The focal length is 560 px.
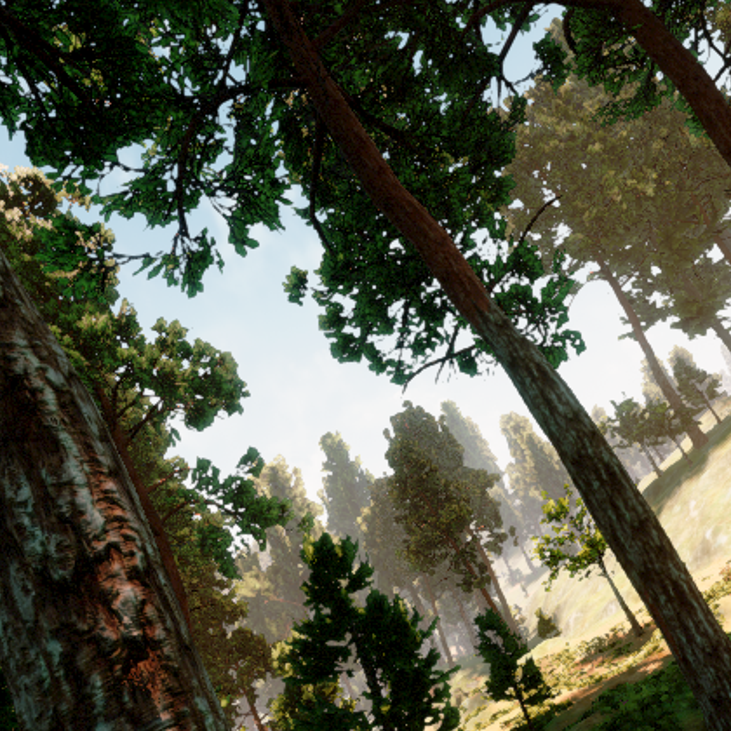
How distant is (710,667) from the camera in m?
6.64

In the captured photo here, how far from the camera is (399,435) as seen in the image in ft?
177

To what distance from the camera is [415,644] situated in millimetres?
9615

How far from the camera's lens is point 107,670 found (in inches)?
58.6

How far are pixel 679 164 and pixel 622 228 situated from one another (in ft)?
28.9

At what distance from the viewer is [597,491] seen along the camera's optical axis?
764 cm

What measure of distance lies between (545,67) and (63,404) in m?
18.5

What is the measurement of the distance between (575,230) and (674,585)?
66530 mm

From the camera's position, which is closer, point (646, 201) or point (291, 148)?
point (291, 148)

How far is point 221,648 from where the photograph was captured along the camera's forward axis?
135 feet

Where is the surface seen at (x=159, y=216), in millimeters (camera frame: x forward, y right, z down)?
(10371, -3591, -2520)

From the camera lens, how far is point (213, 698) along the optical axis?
1.66 m

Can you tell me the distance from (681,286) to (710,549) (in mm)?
38484

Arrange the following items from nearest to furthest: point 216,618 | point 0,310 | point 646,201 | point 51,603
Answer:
1. point 51,603
2. point 0,310
3. point 216,618
4. point 646,201

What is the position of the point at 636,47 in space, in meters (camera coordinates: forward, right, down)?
(15.46, 7.13, -8.17)

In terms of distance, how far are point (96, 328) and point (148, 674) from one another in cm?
1800

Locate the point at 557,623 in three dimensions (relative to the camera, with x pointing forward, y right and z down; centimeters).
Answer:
(6273, 2324, 3129)

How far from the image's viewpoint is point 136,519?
74.7 inches

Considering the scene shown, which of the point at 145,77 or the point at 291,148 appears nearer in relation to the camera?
the point at 145,77

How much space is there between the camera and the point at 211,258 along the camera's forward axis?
37.3 feet

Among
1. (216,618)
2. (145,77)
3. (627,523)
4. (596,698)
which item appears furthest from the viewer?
(216,618)

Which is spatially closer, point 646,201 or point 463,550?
point 463,550

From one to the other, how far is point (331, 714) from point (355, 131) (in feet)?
34.4
